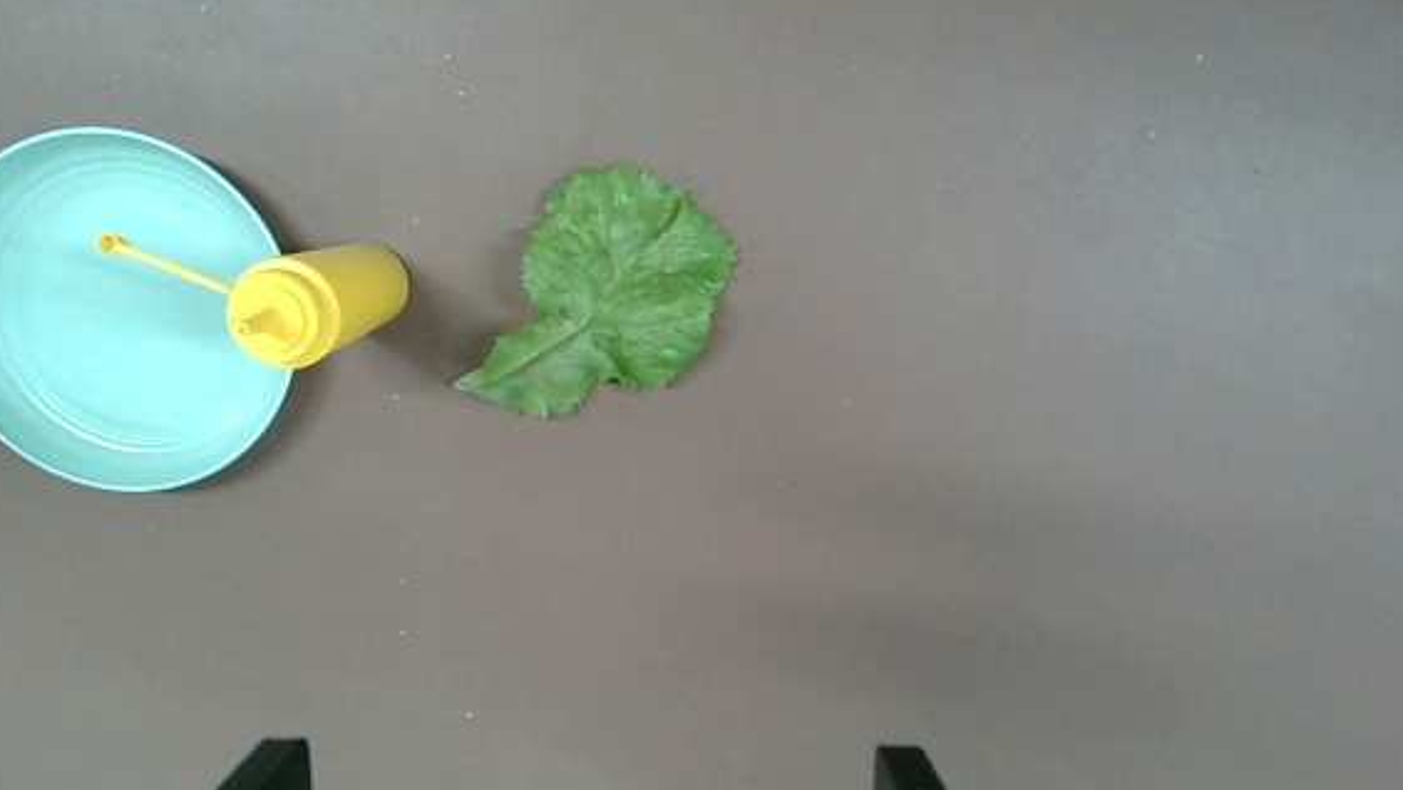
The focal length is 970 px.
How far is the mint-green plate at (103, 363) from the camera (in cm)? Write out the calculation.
Physical span ~ 19.7 cm
Opposite edges: (88, 130), (123, 491)
Apparent span = sqrt((123 - 88)**2 + (491 - 130)**2) = 363 px
Depth = focal length * physical span / apparent span = 970 * 19.7 / 363 = 52.6 cm
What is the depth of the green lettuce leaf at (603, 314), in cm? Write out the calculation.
Physical span ~ 14.5 cm
Opposite edges: (554, 415), (667, 186)
Apparent span = sqrt((667 - 554)**2 + (415 - 186)**2) = 255 px
Depth = focal length * physical span / apparent span = 970 * 14.5 / 255 = 55.2 cm
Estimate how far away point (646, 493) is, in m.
0.573
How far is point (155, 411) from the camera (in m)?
0.548
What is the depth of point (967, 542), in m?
0.583
